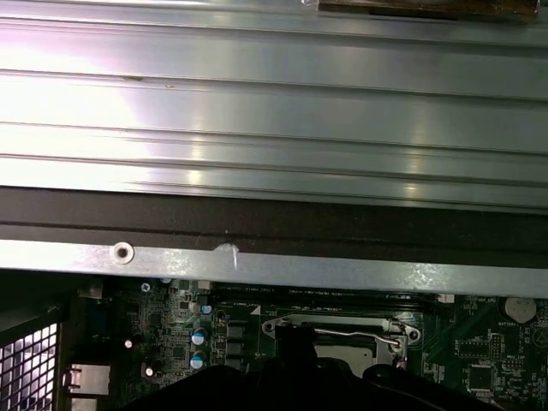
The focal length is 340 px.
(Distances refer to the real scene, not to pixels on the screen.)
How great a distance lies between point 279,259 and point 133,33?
9.75 inches

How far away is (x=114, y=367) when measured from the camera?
19.7 centimetres

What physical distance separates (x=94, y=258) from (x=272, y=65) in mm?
214

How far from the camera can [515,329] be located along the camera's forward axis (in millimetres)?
220

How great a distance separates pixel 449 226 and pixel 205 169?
8.17 inches

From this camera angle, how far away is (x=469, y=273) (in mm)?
74

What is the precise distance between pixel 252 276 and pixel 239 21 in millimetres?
234

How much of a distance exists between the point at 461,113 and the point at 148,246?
251mm

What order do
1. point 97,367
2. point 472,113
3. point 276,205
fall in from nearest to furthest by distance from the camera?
1. point 276,205
2. point 97,367
3. point 472,113

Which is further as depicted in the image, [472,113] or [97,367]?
[472,113]

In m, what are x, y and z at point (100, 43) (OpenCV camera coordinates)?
(-0.129, -0.124, 0.249)

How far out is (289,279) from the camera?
7.4cm

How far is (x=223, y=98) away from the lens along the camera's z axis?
25.1cm

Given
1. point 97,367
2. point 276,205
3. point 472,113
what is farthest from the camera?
point 472,113

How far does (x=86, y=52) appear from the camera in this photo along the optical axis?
0.249 m

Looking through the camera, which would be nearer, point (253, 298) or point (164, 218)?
point (164, 218)

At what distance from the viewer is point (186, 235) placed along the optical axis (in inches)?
2.92

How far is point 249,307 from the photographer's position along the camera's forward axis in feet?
0.726

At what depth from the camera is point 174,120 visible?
25.3cm

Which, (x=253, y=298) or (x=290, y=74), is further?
(x=290, y=74)

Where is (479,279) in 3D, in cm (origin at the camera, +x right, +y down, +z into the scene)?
(4.5, 1.5, 7.4)

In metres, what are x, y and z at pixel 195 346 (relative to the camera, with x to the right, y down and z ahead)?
(-0.051, 0.089, 0.220)
